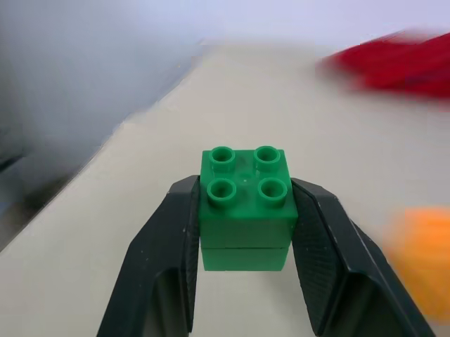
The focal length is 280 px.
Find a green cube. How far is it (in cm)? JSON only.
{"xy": [245, 209], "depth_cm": 8.8}
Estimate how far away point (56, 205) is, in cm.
17.9
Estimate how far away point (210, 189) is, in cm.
8.8
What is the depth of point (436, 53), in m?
0.37
